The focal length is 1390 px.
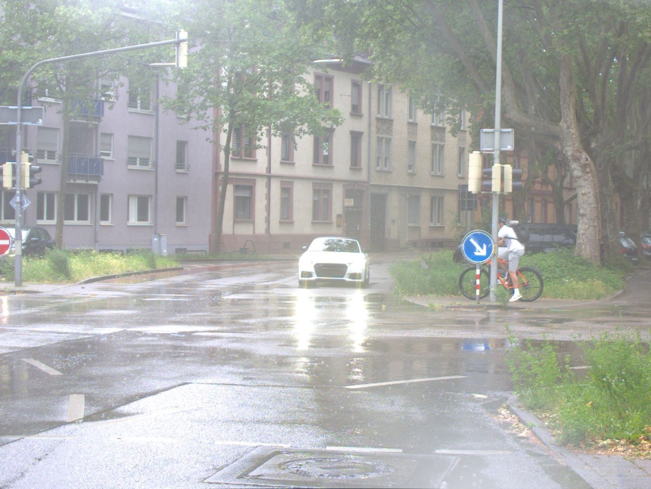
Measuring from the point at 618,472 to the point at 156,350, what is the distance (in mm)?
7596

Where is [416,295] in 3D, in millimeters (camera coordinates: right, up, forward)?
(2091, -1162, 32174)

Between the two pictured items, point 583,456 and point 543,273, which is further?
point 543,273

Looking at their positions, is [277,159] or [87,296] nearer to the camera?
[87,296]

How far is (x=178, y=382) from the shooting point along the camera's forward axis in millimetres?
12474

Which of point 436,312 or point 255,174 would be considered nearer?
point 436,312

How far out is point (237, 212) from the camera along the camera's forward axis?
73741 mm

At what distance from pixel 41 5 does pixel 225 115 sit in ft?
67.6

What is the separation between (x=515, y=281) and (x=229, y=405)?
20.1m

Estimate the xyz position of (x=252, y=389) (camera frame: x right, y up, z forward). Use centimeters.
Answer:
(-64, -125, 1213)

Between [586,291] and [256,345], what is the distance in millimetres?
17168

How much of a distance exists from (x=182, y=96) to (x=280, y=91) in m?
4.91

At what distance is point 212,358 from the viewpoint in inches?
568

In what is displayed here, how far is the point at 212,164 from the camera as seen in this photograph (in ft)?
236

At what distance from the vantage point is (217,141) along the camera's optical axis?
72.2 meters

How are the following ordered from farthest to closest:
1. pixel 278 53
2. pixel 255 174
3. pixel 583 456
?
pixel 255 174 → pixel 278 53 → pixel 583 456

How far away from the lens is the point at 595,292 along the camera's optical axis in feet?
105

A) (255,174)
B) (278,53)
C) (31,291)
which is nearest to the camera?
(31,291)

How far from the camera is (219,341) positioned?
1664cm

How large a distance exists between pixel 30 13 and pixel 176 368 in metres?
41.1

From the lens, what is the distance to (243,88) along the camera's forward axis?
219 feet

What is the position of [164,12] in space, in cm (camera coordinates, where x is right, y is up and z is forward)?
(-654, 938, 5657)

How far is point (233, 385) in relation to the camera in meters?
12.5
